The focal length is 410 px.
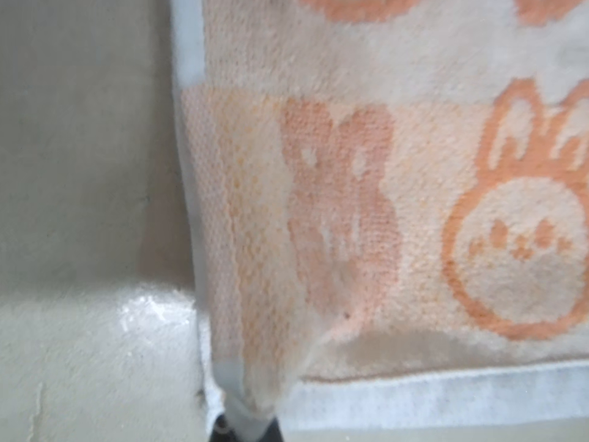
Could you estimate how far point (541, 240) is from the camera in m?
0.132

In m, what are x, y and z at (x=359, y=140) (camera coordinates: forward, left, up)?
(0.108, -0.016, 0.020)

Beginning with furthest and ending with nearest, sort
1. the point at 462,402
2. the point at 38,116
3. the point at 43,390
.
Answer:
the point at 462,402, the point at 43,390, the point at 38,116

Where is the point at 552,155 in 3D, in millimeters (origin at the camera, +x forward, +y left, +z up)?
(123, -71, 18)

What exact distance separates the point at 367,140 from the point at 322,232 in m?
0.026

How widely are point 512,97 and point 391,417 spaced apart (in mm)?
94

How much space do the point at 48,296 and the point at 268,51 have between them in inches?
3.33

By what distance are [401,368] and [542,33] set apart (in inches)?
3.67

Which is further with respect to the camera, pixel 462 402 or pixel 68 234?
pixel 462 402

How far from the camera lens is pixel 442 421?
5.61 inches

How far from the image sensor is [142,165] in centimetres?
10.2

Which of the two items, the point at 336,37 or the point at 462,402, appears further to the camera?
the point at 462,402

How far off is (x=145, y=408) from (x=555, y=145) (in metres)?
0.141

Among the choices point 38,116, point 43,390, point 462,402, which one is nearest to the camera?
point 38,116

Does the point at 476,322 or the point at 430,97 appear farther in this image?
the point at 476,322

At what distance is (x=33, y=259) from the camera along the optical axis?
0.337 feet

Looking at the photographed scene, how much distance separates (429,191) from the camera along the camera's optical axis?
11.7 cm

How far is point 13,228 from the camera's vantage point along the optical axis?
99 millimetres

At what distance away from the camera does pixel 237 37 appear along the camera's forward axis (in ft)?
0.309

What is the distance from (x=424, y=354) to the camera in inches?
5.11

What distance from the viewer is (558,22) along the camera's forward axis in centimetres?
11.0

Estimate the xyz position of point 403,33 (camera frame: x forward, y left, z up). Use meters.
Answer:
(0.102, -0.026, 0.043)

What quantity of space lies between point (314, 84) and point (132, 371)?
9.4 centimetres
